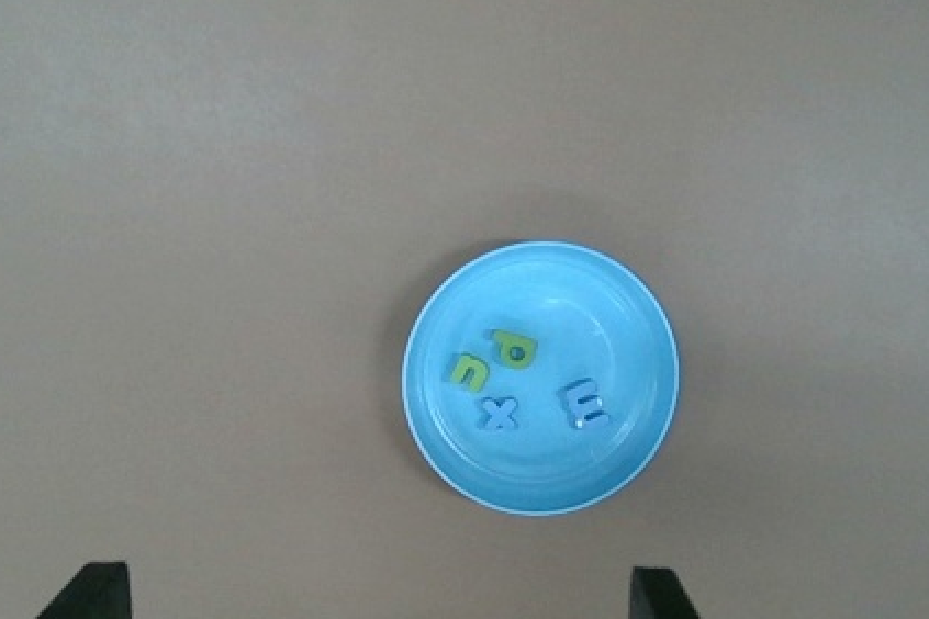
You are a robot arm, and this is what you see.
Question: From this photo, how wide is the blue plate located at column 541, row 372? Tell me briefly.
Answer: Just about 198 mm.

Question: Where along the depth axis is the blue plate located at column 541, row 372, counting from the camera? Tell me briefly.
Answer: Maybe 630 mm.

